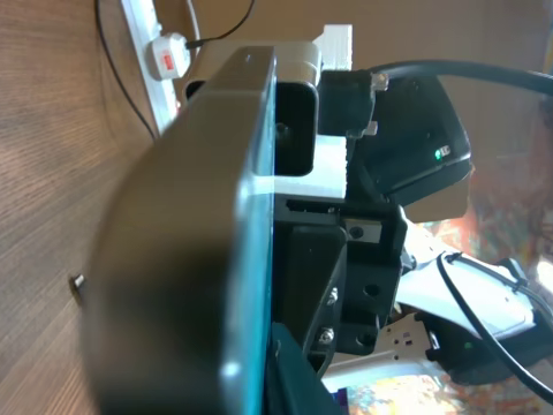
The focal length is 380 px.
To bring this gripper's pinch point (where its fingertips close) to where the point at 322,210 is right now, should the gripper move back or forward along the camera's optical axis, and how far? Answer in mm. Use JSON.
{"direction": "forward", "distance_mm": 62}

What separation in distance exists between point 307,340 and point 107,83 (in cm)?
35.6

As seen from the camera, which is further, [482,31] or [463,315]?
[482,31]

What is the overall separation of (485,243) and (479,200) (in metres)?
0.329

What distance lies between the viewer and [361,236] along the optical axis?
0.514 feet

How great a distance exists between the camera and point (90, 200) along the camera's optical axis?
0.315m

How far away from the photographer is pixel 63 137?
284 mm

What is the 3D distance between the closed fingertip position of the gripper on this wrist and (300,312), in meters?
0.025

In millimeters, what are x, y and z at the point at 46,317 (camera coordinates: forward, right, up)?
(243, -157, -75)

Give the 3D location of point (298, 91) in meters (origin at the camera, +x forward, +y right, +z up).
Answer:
(0.115, 0.007, 0.035)

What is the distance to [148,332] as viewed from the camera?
0.037m

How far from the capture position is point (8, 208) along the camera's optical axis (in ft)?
0.712

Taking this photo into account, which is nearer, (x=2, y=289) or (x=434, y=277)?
(x=2, y=289)

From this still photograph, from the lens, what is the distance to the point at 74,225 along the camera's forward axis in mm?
288

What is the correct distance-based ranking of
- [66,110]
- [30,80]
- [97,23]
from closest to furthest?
[30,80] → [66,110] → [97,23]

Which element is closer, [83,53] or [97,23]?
[83,53]

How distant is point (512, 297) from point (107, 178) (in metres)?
0.385

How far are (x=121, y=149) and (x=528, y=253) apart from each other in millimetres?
3052

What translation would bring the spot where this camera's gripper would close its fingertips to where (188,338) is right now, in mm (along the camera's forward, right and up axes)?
(-57, -1, 21)

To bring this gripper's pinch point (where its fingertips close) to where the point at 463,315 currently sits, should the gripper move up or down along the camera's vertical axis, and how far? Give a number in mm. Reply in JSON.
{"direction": "down", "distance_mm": 60}

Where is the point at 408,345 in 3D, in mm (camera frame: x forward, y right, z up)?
(413, 142, -149)

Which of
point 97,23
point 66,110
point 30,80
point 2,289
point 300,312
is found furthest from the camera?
point 97,23

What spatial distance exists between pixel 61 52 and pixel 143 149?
17.0 cm

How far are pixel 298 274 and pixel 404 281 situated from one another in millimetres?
196

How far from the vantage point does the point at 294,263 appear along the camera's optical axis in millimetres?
124

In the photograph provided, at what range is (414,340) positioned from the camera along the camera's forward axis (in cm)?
41.1

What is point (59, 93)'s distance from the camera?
11.12 inches
